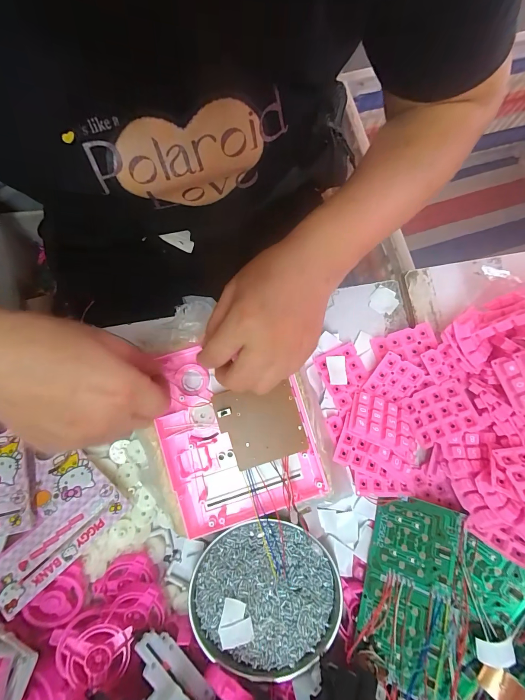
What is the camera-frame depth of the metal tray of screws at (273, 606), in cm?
29.4
